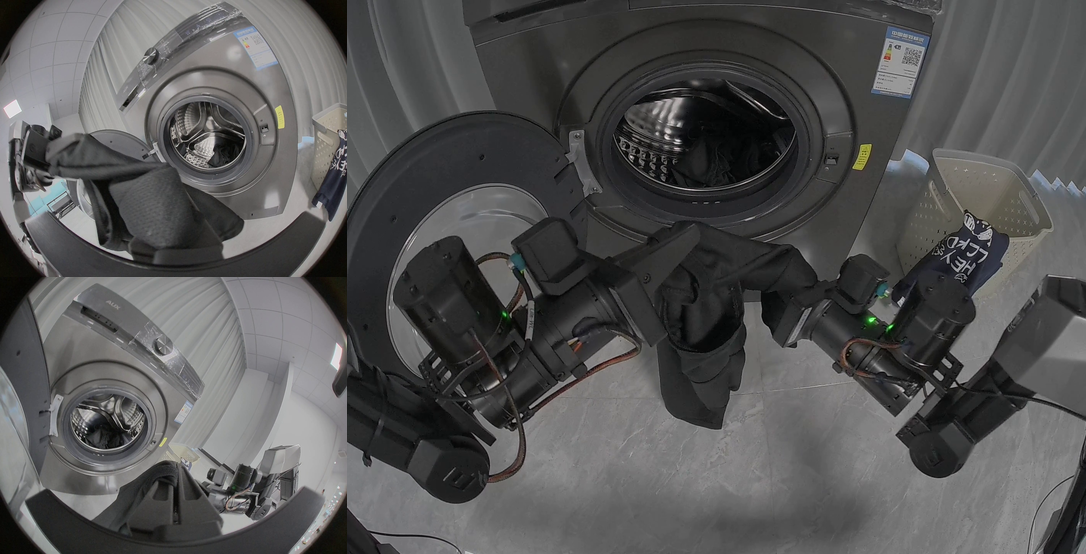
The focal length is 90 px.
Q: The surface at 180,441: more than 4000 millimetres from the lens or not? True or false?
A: false
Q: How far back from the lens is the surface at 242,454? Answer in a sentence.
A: The surface at 242,454 is at a depth of 1921 millimetres.
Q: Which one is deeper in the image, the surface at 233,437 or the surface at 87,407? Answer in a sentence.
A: Between the surface at 87,407 and the surface at 233,437, the more distant from the lens is the surface at 233,437.
